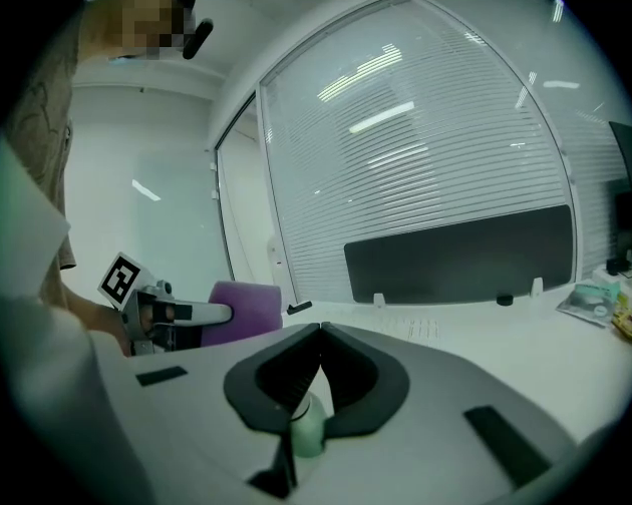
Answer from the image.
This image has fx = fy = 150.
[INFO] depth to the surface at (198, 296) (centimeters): 124.0
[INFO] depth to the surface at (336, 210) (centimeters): 61.9
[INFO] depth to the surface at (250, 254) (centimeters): 193.9
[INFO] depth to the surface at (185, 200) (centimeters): 120.1
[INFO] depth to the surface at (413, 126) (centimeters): 37.2
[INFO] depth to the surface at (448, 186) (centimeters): 35.6
